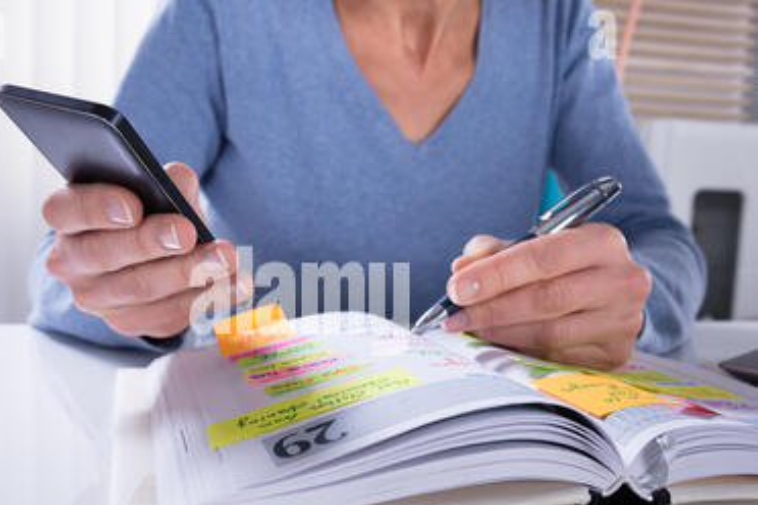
- depth of the black smartphone @ (96, 149)
- 41.9 cm
- Between the colored page tab @ (308, 406) and the orange sticky note @ (598, 394), what's the distance?
- 11.1 cm
- How far away from the viewer does the orange sticky note @ (598, 394) sit?
- 40.3 cm
- Find the depth of the colored page tab @ (308, 406).
- 37.7 cm
- distance camera the silver pen @ (545, 227)
- 51.1 cm
